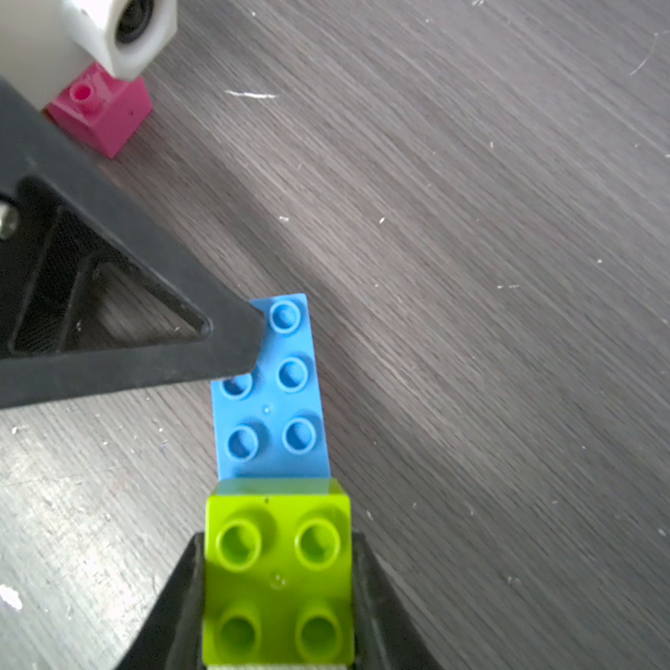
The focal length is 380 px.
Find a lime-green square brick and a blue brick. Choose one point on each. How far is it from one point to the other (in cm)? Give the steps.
Lime-green square brick: at (277, 524), depth ≈ 8.2 cm
Blue brick: at (266, 403), depth ≈ 10.5 cm
Offset across the image ≈ 2.1 cm
Depth offset = 10.5 - 8.2 = 2.3 cm
Straight-line distance = sqrt(offset across the image^2 + depth offset^2) = sqrt(2.1^2 + 2.3^2) = 3.1 cm
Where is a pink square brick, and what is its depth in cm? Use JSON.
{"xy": [102, 108], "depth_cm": 15.0}
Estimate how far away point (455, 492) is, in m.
0.14
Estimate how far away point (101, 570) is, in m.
0.13
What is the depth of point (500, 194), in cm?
16.3
